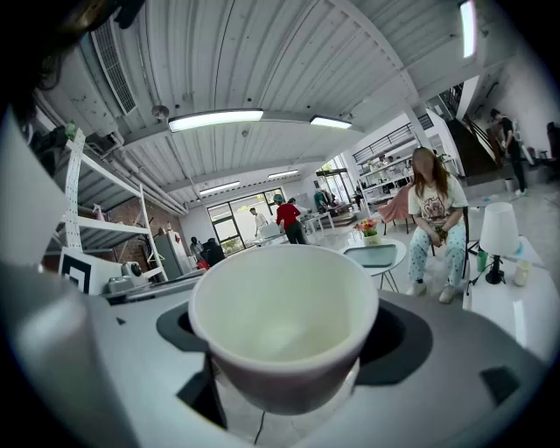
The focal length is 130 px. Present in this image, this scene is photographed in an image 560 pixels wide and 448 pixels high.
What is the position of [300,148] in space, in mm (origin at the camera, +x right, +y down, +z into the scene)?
(472, -2239, 3653)

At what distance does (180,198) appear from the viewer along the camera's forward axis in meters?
3.627

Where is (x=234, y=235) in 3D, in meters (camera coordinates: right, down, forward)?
(-2.011, 0.512, 5.049)

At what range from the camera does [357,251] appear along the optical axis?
811mm

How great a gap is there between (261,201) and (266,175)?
3.660 feet

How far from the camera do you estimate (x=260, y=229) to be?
2684 mm

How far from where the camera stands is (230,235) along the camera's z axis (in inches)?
196.78

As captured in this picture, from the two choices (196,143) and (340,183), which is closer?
(196,143)

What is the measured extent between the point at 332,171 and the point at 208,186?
5.042 m

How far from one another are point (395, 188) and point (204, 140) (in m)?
4.618

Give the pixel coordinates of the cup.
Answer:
(284, 319)

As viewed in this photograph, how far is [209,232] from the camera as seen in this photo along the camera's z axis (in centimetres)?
464.3

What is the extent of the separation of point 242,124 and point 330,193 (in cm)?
460.2

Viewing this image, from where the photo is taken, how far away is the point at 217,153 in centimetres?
248.1

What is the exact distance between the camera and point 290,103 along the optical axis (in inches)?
71.40

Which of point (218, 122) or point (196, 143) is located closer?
point (218, 122)

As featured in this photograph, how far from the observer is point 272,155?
138.57 inches

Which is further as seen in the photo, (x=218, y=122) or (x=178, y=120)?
(x=218, y=122)
